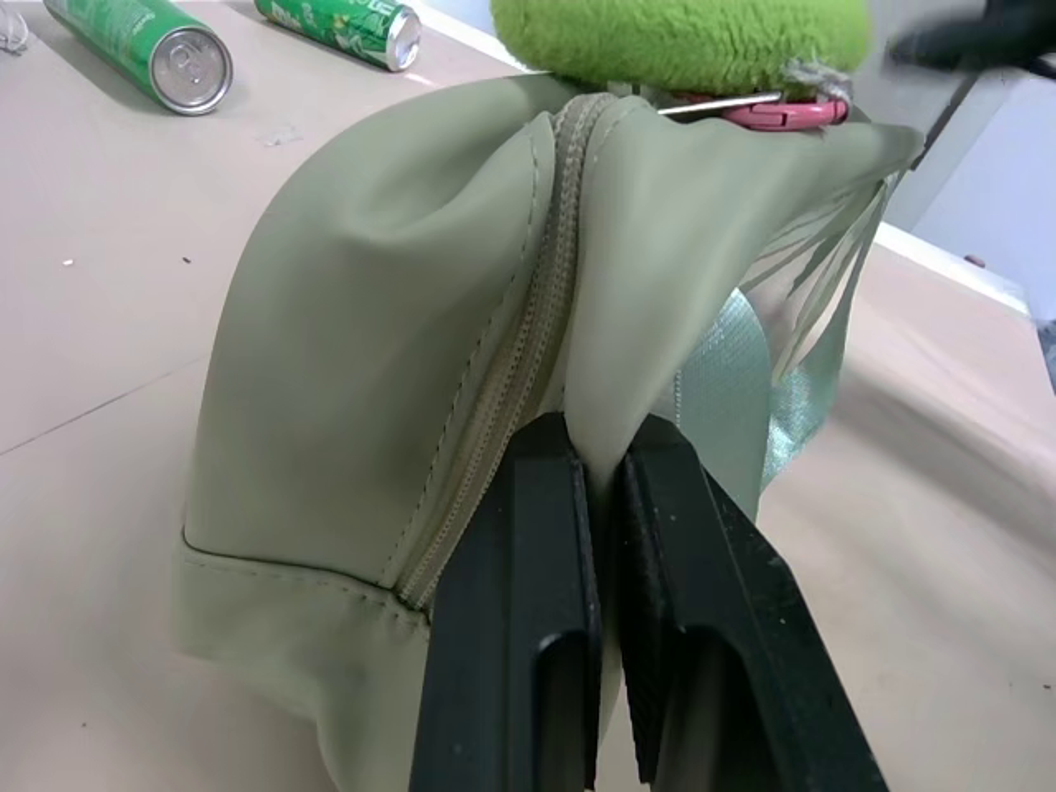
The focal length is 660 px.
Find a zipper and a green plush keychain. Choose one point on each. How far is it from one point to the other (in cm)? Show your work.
Zipper: at (525, 358), depth ≈ 9.7 cm
Green plush keychain: at (720, 48), depth ≈ 10.9 cm
Difference across the image ≈ 6.2 cm
Depth difference = 10.9 − 9.7 = 1.2 cm
Total distance = √(difference across the image² + depth difference²) = √(6.2² + 1.2²) = 6.3 cm
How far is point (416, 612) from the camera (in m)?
0.11
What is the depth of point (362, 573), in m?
0.11
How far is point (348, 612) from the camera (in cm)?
11.4
